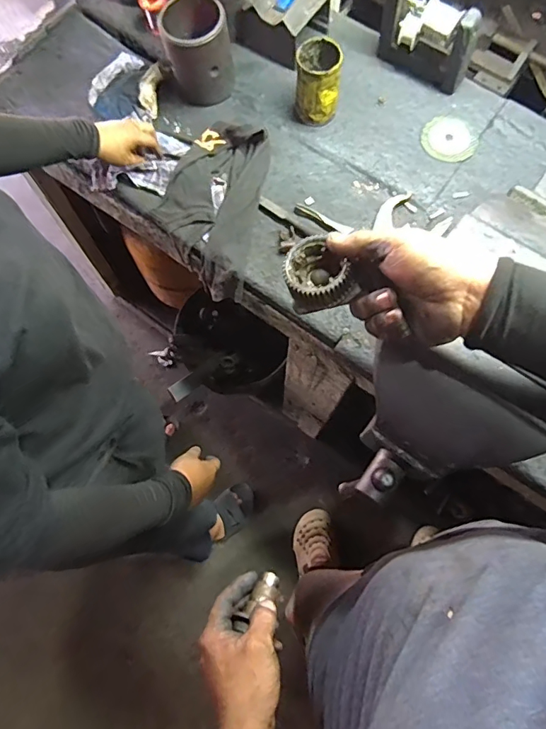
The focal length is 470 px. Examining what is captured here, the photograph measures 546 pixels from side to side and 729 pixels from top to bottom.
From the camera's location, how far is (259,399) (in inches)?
58.55

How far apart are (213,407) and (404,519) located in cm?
67.0

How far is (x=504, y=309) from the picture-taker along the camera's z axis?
1.158ft

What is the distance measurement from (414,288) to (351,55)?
2.448 feet

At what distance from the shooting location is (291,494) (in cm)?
147.1

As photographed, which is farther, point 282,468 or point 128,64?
point 282,468

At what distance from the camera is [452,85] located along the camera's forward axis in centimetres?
84.7

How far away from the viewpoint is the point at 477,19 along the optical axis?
2.411 feet

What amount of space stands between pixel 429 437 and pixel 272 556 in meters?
1.089

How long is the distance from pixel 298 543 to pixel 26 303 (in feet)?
3.822

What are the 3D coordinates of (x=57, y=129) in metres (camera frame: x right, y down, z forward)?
(-0.327, -0.357, 0.707)

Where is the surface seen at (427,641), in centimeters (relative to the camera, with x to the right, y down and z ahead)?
(10.7, 19.2, 32.4)

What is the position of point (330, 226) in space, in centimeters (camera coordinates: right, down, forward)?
(9.7, -23.0, 78.0)

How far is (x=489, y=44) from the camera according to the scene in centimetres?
102.7

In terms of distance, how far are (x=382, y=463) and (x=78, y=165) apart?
758 millimetres

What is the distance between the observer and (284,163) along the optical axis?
33.36 inches

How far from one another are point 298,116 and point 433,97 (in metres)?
0.257

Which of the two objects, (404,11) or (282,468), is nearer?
(404,11)

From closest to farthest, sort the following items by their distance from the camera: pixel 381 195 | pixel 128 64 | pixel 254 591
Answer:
pixel 254 591 < pixel 381 195 < pixel 128 64

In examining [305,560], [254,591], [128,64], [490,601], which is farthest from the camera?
[305,560]

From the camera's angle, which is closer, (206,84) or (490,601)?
(490,601)

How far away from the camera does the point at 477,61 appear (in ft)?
3.438

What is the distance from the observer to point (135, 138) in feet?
2.593
